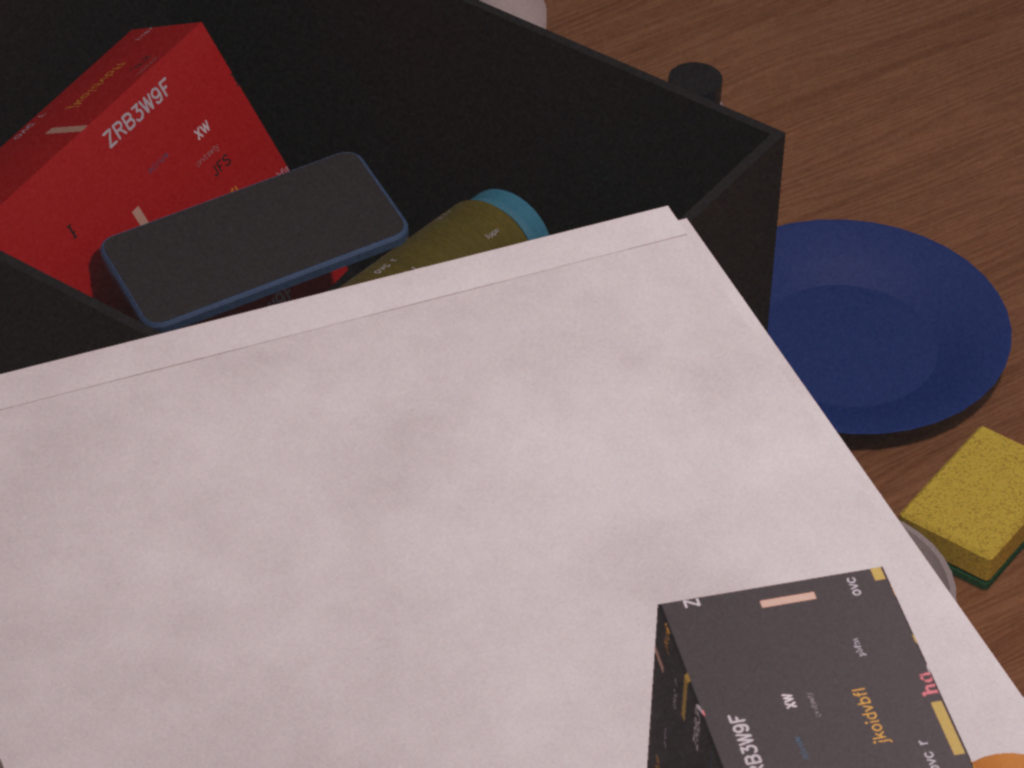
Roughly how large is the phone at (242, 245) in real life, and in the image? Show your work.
Real size ≈ 14.5 cm
Endpoints: (121, 291), (385, 192)
Apparent size = √((385 − 121)² + (291 − 192)²) = 282 px
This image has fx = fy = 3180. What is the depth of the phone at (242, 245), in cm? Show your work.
Distance = focal length × real size / apparent size = 3180 × 14.5 / 282 = 163.5 cm
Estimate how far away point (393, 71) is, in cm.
169.9
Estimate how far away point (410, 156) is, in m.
1.730
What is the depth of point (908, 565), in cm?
96.2
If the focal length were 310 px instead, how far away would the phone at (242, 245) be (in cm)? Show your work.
Distance = focal length × real size / apparent size = 310 × 14.5 / 282 = 15.9 cm
